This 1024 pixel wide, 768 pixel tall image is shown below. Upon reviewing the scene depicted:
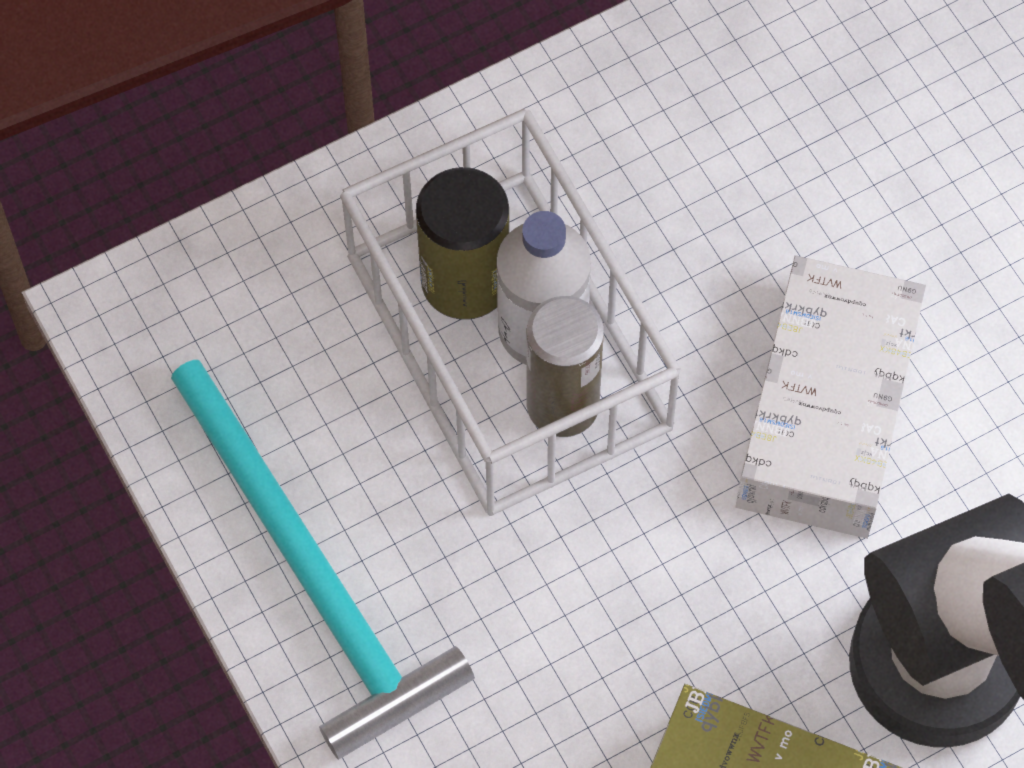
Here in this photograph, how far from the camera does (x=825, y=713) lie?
206.6 cm

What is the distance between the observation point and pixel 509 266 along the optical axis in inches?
81.68

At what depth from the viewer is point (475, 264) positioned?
82.91 inches

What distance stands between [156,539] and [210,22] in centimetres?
73.3

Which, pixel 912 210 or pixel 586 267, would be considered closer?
pixel 586 267

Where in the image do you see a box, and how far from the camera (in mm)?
(830, 397), 2099 mm

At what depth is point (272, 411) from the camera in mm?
2161

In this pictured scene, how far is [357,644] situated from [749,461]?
11.89 inches

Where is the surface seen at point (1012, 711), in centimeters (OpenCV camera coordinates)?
(34.7, 22.7, 205.9)

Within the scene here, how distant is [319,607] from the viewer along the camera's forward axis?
81.87 inches

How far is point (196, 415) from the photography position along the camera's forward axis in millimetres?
2142

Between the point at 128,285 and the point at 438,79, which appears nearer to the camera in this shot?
the point at 128,285

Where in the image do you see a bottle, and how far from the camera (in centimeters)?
(537, 274), 206.2 centimeters

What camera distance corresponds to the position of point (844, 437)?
2.087 metres

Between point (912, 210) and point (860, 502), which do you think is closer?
point (860, 502)

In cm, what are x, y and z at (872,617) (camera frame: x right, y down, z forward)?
(25.0, 16.2, 205.8)

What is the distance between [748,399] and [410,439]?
0.813ft

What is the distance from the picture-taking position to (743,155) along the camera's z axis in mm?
2246

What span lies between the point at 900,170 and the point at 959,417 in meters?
0.206
